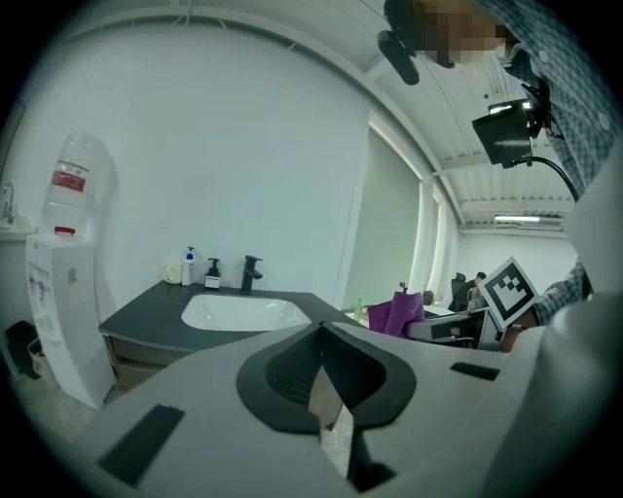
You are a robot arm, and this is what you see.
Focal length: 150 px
what's the real distance point (208, 287) to point (413, 288)
Report lengths in meters. Answer in JSON.
=> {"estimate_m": 2.68}
Please report the distance between the lens and point (311, 371). Report lengths in meters. Answer in JSON.
=> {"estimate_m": 0.09}
Looking at this photo, is point (195, 304) farther from the camera than point (444, 280)? Answer in JSON.
=> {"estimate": false}
Say the depth of point (208, 287). Report lengths in meters. Answer in JSON.
=> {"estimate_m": 0.59}
How far from the camera would you say point (418, 224) is (meters)? Answer in JSON.
=> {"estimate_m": 2.07}
how far away is point (413, 288) from the camera in this shot
Report lengths in meters. Answer in JSON.
=> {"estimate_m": 2.15}
From the viewpoint of this shot, is point (421, 174) under 4 m away? Answer in JSON.
=> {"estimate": true}
